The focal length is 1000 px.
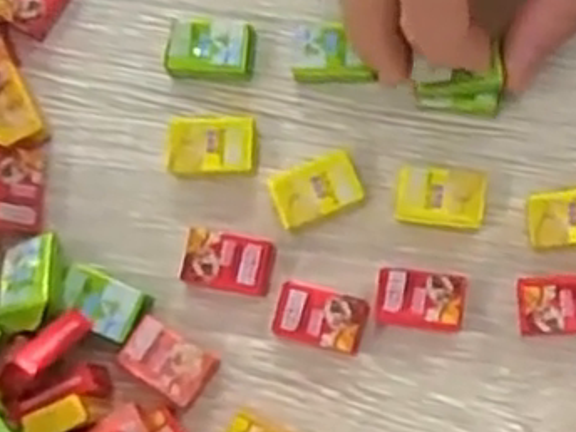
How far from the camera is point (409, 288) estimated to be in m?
0.29

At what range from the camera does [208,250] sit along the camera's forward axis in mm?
306

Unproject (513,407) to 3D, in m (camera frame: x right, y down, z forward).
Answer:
(0.066, 0.056, 0.287)

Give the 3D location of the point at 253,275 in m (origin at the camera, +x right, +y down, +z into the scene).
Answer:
(-0.010, 0.018, 0.303)

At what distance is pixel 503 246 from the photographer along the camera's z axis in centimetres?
29.7

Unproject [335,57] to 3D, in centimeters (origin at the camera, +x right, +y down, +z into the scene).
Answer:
(1.5, -4.9, 31.2)

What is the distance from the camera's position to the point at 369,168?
31.0cm

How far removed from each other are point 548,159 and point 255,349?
106 millimetres

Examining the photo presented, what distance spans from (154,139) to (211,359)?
7.3 centimetres

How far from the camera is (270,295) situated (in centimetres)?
30.7

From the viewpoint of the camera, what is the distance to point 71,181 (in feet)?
1.08

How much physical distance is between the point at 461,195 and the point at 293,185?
5.0cm

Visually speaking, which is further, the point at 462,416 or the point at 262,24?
the point at 262,24

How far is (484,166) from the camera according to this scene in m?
0.30

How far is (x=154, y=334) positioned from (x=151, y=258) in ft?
0.09

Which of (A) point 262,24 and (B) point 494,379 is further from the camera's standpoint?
(A) point 262,24

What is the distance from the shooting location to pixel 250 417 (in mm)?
298

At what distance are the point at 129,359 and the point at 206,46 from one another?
0.10 m

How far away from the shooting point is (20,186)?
12.56 inches
